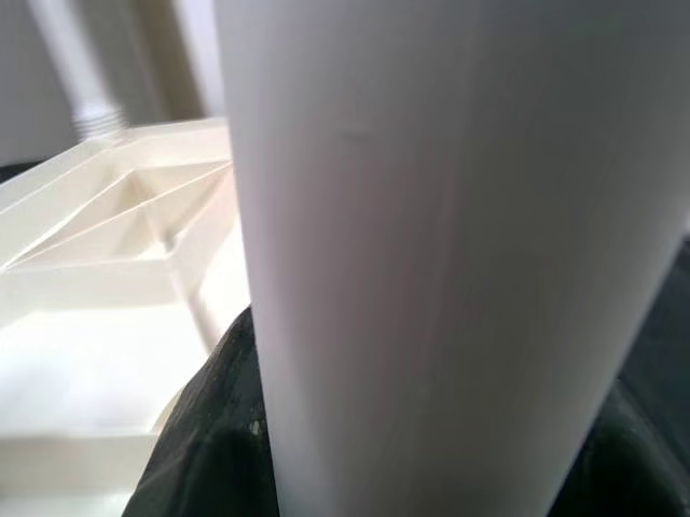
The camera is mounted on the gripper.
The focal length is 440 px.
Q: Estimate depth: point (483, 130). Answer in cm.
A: 4.1
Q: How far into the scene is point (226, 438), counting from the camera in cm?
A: 5.6
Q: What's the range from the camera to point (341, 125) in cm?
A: 4.5
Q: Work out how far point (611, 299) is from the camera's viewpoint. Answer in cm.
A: 5.2
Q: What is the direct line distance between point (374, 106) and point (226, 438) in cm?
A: 4.5
